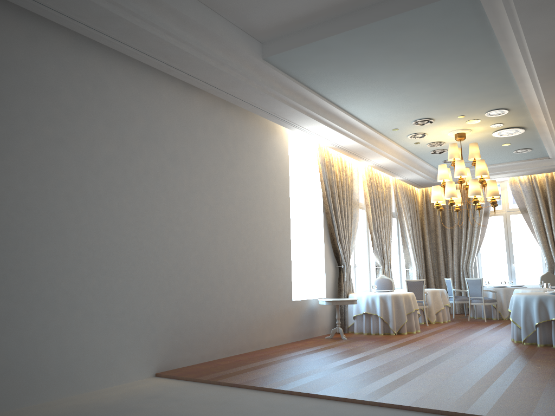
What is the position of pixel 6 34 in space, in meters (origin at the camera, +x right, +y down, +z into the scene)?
(-2.86, -1.83, 5.08)

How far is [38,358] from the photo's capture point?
5019 millimetres

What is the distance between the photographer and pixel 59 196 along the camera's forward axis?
5401mm

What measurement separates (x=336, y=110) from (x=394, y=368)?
4731 mm

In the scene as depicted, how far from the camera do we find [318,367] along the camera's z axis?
21.2 feet

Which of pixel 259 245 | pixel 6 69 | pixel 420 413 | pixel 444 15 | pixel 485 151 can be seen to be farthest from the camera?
pixel 485 151

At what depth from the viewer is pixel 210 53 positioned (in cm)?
630

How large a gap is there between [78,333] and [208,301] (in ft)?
7.20

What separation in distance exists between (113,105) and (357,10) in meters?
3.35

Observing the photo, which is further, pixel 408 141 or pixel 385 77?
pixel 408 141

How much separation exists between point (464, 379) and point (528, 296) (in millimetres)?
3512

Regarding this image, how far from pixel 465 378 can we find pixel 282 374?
218 centimetres

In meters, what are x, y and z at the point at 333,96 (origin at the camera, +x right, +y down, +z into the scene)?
(0.97, -1.94, 8.39)

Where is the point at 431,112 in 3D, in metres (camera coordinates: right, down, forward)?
(2.99, -1.85, 9.34)

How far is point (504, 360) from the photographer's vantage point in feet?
21.9

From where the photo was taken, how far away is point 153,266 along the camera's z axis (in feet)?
21.1

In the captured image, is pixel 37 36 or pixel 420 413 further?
pixel 37 36

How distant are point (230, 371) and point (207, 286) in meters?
1.45

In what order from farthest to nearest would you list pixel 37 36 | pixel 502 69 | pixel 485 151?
pixel 485 151 > pixel 502 69 > pixel 37 36

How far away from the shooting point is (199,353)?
23.0 ft

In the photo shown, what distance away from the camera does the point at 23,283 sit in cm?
496

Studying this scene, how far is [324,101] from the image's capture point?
845 cm

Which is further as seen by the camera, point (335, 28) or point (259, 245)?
point (259, 245)
